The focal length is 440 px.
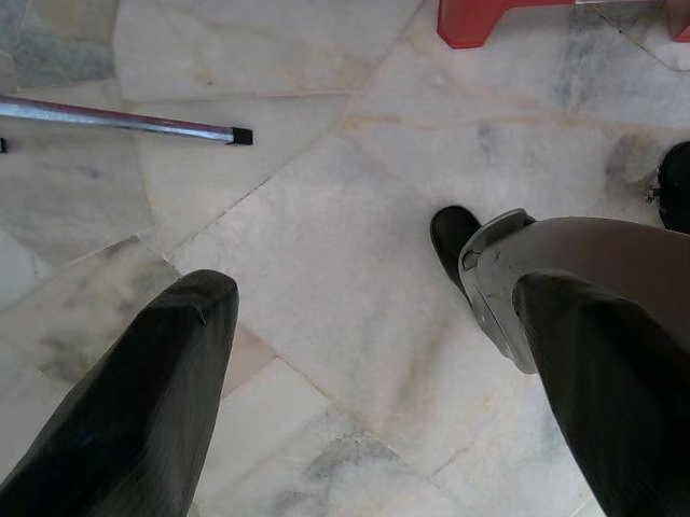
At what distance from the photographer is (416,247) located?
2.007 feet

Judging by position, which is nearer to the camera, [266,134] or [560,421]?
[560,421]

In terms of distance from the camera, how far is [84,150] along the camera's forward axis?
649 mm

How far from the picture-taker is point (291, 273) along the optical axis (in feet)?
2.088

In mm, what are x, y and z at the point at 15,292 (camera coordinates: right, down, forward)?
(-541, 55, 702)

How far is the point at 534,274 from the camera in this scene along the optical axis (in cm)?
10.0

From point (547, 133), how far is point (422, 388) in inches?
15.50

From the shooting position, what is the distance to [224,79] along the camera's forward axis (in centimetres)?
61.1

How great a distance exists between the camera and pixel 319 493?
676mm

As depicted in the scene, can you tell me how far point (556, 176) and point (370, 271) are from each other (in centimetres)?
28.4

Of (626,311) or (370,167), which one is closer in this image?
(626,311)

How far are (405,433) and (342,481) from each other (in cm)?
12.9

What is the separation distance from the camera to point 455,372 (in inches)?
24.60

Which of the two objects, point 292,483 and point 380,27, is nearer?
point 380,27

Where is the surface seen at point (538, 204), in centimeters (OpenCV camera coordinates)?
(25.7, -7.4, 59.0)

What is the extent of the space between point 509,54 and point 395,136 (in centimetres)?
18.1

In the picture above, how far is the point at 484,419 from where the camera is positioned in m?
0.629

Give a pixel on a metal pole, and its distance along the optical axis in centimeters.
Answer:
(120,120), 47.4 centimeters
